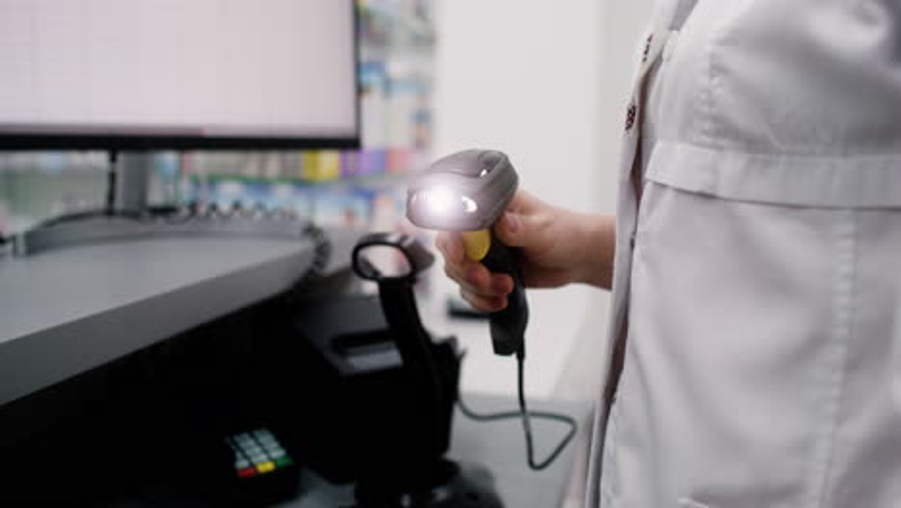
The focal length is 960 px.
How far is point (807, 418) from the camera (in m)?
0.669
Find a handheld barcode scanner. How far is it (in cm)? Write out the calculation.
Location: (474, 216)
Opposite edges: (449, 156), (524, 353)
Size in pixels = √((524 − 449)² + (353 − 156)²) = 211 px
Physical size ≈ 16.5 cm
Distance from the camera = focal length × physical size ÷ size in pixels = 960 × 16.5 ÷ 211 = 75.1 cm
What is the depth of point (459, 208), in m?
0.742
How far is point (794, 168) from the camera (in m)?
0.672
